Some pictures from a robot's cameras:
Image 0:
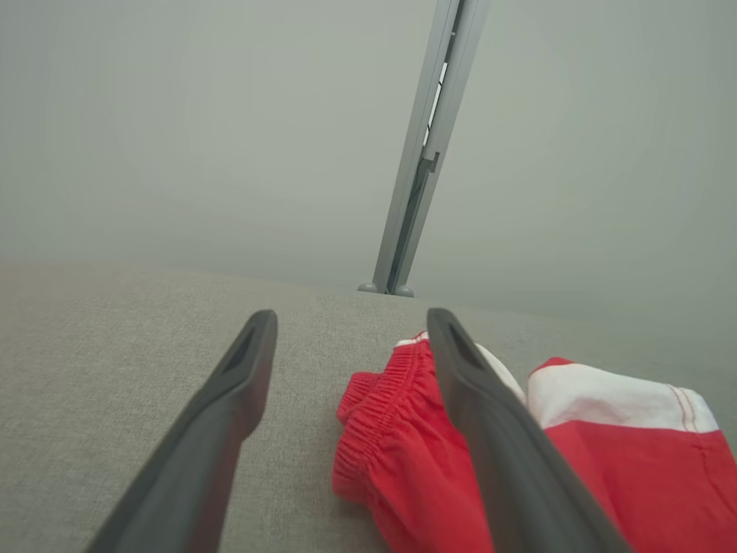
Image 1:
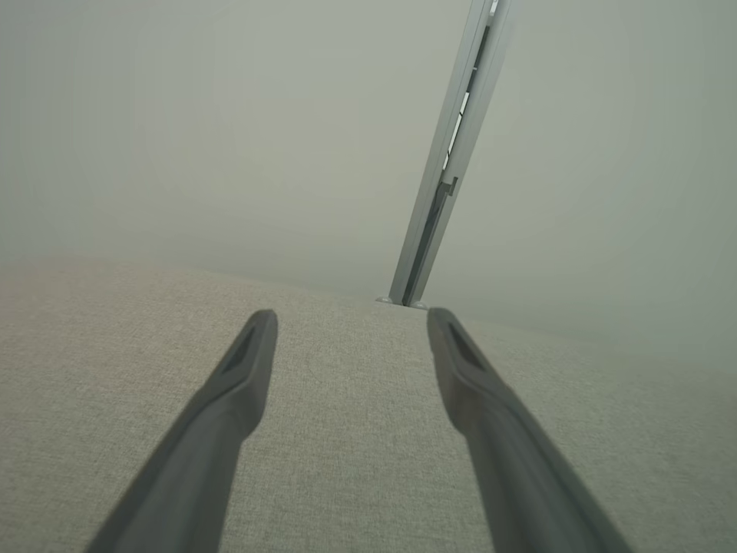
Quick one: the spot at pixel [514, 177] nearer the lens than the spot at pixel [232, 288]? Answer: No.
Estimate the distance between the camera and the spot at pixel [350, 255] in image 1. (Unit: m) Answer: 0.733 m.
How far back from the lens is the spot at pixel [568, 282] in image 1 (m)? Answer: Maybe 0.770 m.
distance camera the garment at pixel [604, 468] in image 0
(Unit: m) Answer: It's roughly 0.178 m from the lens.
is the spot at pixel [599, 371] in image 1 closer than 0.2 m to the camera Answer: No.
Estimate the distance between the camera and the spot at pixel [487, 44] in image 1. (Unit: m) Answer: The camera is 0.611 m from the spot at pixel [487, 44] in image 1.
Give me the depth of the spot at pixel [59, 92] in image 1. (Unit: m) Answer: Around 0.607 m.
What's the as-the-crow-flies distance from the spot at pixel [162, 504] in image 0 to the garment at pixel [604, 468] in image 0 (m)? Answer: My estimate is 0.199 m.
